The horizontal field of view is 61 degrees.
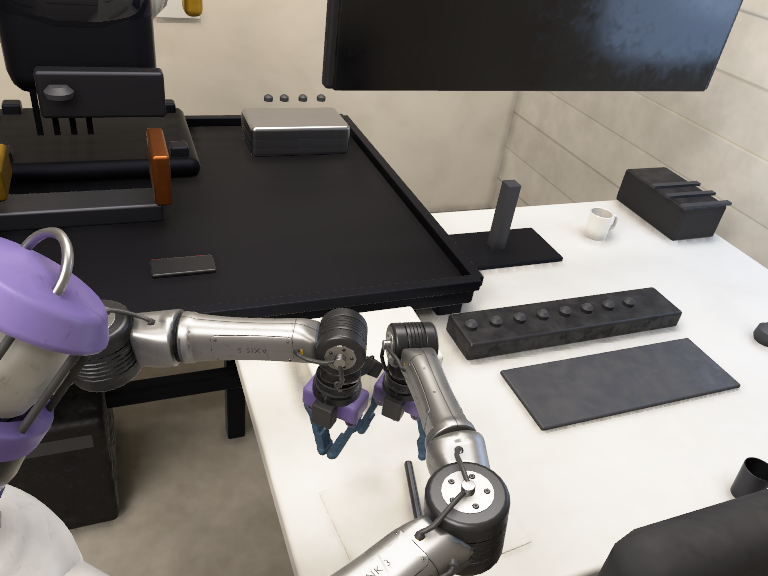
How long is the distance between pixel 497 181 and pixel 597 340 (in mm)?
2329

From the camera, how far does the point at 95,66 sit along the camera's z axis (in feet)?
5.374

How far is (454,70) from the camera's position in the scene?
58.41 inches

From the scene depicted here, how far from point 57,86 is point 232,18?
4.535 ft

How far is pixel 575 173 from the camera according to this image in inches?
123.16

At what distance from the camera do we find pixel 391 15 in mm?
1359

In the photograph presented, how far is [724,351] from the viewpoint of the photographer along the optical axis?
5.305ft

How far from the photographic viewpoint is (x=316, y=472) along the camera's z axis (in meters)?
1.156

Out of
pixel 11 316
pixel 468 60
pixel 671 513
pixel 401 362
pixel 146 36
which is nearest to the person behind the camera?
pixel 11 316

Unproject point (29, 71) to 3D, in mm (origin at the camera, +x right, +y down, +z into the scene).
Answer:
(-874, -534, 1593)

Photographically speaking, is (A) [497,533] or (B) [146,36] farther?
(B) [146,36]

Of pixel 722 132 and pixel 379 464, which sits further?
pixel 722 132

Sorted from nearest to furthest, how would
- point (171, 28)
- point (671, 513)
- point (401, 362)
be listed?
point (401, 362)
point (671, 513)
point (171, 28)

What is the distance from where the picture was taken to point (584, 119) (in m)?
3.027

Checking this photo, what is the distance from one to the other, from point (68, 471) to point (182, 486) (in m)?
0.393

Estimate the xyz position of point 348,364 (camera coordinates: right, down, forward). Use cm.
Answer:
(-4.7, 10.1, 85.0)

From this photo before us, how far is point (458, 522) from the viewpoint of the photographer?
0.672 metres

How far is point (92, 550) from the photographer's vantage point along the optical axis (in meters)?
1.811

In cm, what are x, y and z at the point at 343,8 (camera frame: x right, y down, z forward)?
(-8.2, -56.9, 131.6)

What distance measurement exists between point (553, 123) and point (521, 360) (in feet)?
6.848

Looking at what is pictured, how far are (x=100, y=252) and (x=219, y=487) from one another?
905 millimetres

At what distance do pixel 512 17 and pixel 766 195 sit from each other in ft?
4.258

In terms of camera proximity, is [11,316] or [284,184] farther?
[284,184]
